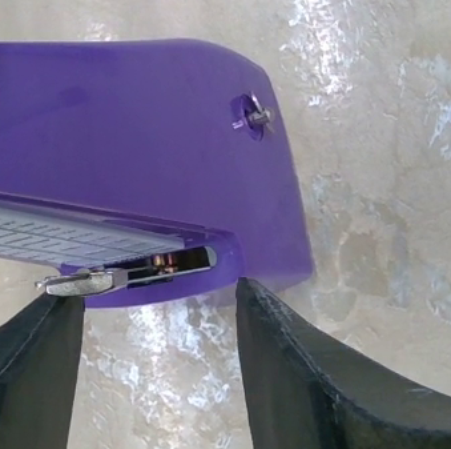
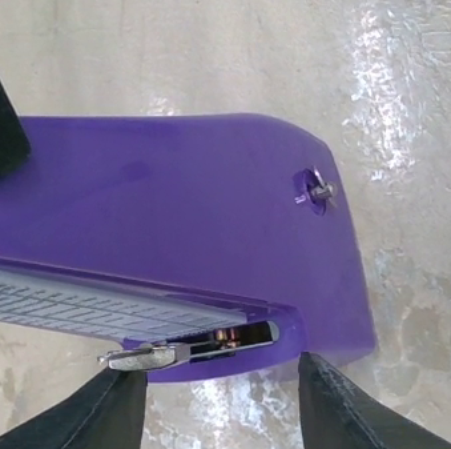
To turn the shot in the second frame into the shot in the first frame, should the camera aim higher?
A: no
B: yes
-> A: no
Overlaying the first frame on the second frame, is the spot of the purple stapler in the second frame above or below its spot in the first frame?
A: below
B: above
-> A: below
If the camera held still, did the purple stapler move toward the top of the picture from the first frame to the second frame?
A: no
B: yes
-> A: no
